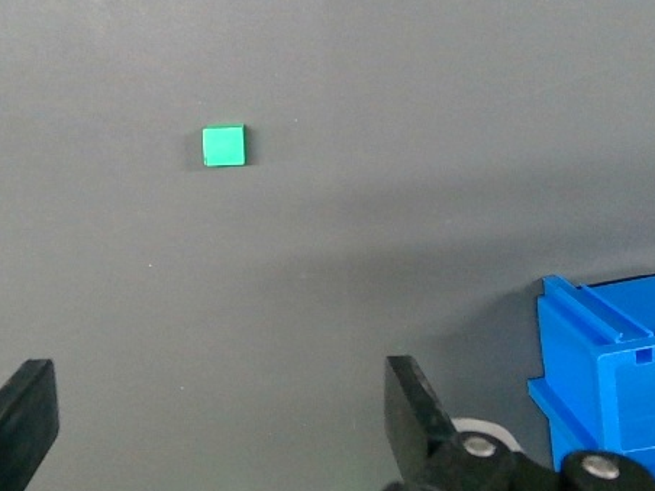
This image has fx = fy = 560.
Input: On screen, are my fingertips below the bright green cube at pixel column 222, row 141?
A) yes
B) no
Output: A
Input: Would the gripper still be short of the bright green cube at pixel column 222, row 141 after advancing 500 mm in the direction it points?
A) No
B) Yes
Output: A
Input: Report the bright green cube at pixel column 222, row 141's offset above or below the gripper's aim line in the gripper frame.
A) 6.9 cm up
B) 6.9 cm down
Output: A
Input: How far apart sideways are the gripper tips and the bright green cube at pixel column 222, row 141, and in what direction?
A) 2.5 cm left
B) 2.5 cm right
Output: A
